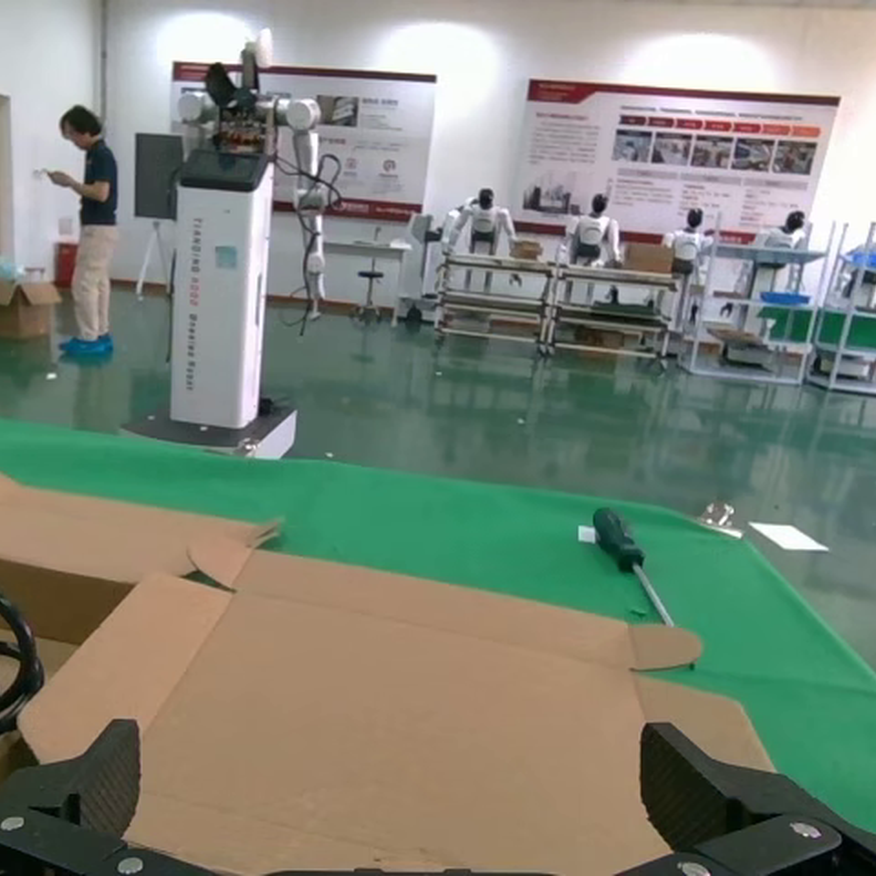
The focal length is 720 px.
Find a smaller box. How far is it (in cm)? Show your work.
Position in the image: (646, 256)
Opposite edges: (627, 255), (672, 261)
Size in pixels = sqrt((672 - 627)**2 + (261 - 255)**2) = 45 px
Actual size ~ 36.2 cm
Distance from the camera = focal length * actual size / size in pixels = 720 * 36.2 / 45 = 579.2 cm
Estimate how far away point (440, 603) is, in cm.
43.9
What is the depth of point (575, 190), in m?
6.268
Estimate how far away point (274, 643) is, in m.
0.387
